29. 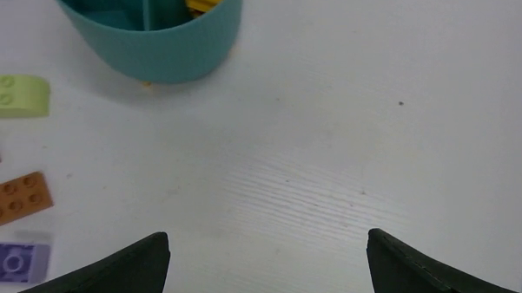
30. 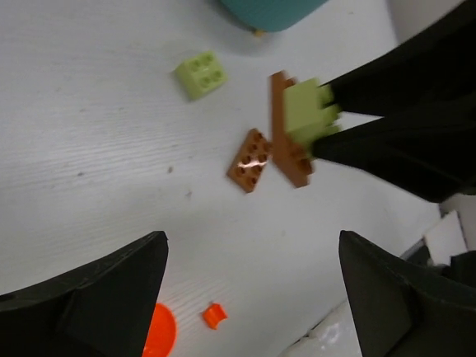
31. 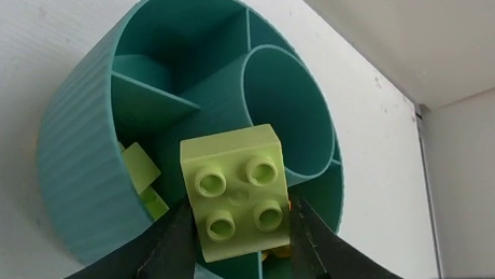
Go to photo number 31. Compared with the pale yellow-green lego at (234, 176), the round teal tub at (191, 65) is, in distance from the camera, farther.
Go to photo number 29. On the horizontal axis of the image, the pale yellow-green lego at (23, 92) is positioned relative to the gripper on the left.
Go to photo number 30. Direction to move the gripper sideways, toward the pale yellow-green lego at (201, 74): left.
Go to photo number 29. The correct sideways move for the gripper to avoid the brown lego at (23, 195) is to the right.
